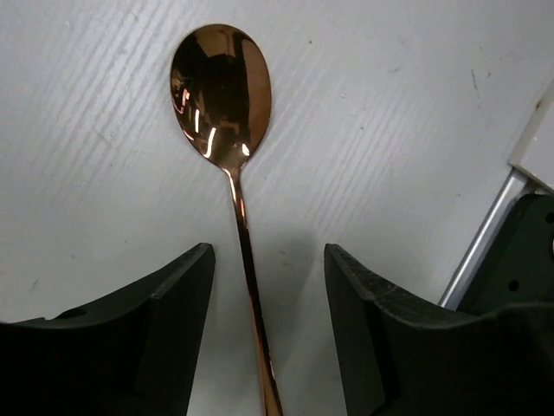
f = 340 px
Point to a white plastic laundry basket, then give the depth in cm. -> no white plastic laundry basket in this image
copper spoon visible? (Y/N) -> Y
